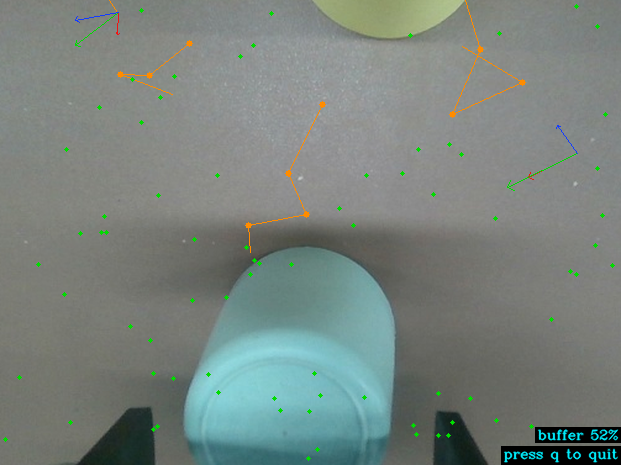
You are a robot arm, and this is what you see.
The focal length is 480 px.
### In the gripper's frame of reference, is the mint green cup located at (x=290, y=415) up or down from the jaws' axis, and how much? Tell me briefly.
Target offset 22 millimetres up.

